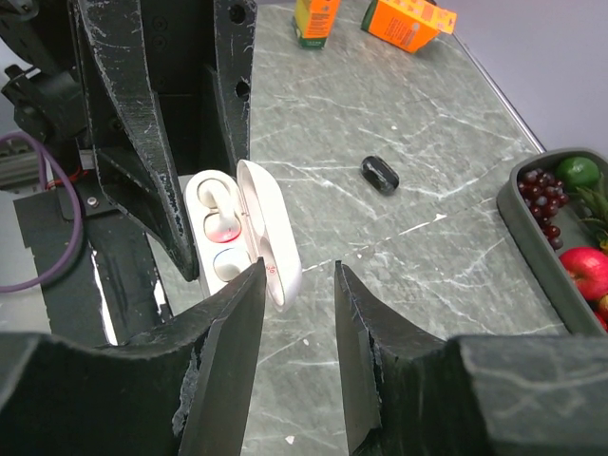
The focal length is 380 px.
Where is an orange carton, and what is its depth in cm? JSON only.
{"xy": [408, 24], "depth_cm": 70.3}
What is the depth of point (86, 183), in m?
0.463
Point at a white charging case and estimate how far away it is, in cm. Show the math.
Position in the image: (267, 235)
Edge pixels: (195, 246), (291, 230)
Size in the image = √((291 - 195)² + (246 - 230)²) = 97 px
Physical size ≈ 4.0 cm
Depth = focal length · physical size / size in the image = 380 · 4.0 / 97 = 15.7 cm
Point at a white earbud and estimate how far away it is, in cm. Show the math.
Position in the image: (222, 225)
Edge pixels: (206, 180), (227, 241)
Size in the image = √((227 - 206)² + (241 - 180)²) = 65 px
Physical size ≈ 2.8 cm
Depth = focal length · physical size / size in the image = 380 · 2.8 / 65 = 16.4 cm
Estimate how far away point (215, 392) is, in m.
0.080
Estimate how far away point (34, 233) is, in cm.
42.9
